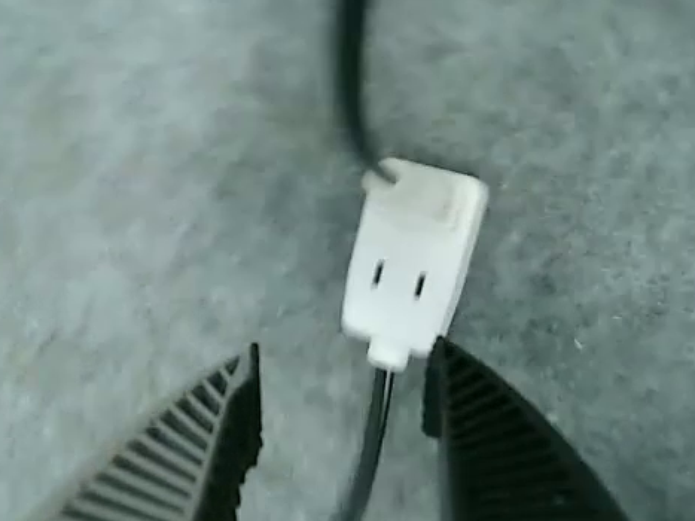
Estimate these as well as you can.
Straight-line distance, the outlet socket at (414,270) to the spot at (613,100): 7.5 centimeters.
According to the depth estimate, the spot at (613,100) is 19.4 centimeters from the camera.
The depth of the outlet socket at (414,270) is 19.0 centimeters.
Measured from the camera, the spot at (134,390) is 24.3 centimeters away.
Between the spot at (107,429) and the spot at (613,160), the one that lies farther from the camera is the spot at (107,429).
